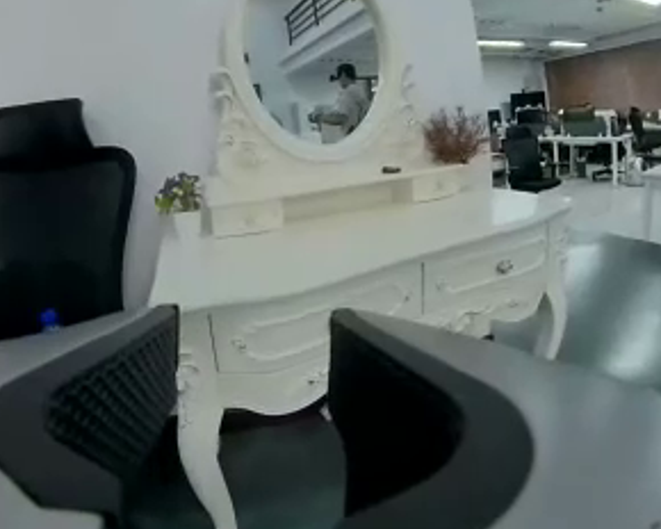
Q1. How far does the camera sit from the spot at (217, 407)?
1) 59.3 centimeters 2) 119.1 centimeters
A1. 1

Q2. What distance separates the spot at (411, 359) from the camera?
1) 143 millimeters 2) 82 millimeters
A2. 2

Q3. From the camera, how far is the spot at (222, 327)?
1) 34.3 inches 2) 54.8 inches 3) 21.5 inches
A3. 3

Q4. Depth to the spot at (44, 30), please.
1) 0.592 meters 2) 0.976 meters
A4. 1

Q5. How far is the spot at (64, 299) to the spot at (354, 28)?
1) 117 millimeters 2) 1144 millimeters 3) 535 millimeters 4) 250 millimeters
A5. 2

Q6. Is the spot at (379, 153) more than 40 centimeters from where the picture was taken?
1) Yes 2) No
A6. 1

